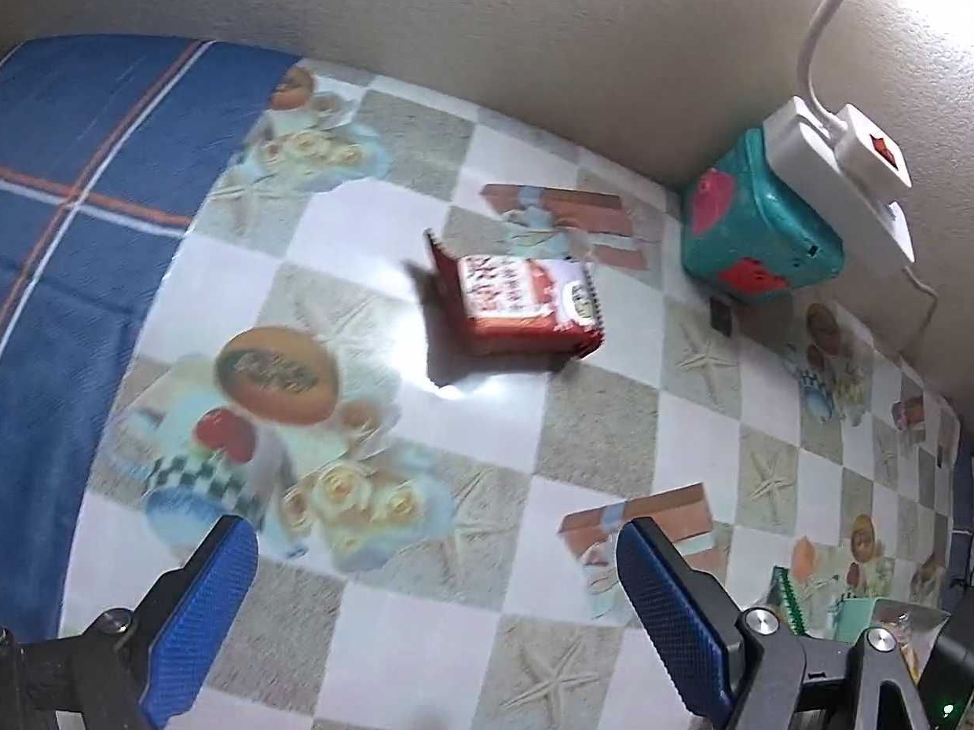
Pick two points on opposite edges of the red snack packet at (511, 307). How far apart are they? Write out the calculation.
True span ≈ 4.3 cm
Edge pixels: (503, 353), (521, 256)
Span in the image = √((521 − 503)² + (353 − 256)²) = 99 px
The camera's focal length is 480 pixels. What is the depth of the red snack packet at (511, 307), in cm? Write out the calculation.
Distance = focal length × true span ÷ span in the image = 480 × 4.3 ÷ 99 = 20.8 cm
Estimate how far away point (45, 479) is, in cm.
15.2
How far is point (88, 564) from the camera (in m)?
0.148
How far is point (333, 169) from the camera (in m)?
0.220
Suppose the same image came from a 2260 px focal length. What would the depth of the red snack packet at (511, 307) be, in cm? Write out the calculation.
Distance = focal length × true span ÷ span in the image = 2260 × 4.3 ÷ 99 = 98.2 cm
